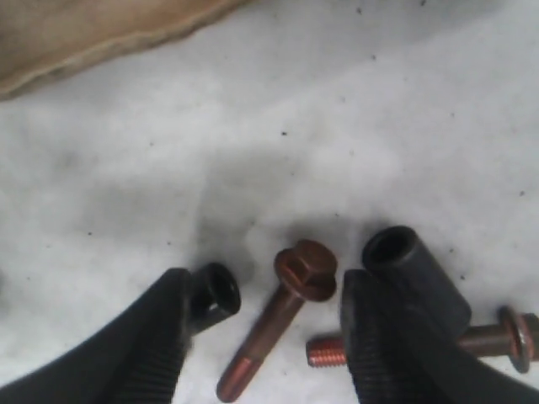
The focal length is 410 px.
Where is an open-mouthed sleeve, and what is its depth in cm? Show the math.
Location: (417, 273)
Endpoints: (374, 236), (470, 319)
Size in the image = sqrt((470 - 374)**2 + (319 - 236)**2) = 127 px
Physical size ~ 3.8 cm
Distance from the camera = focal length * physical size / size in the image = 410 * 3.8 / 127 = 12.3 cm
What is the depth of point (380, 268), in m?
0.122
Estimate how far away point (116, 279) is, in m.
0.143
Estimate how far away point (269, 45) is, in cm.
11.0
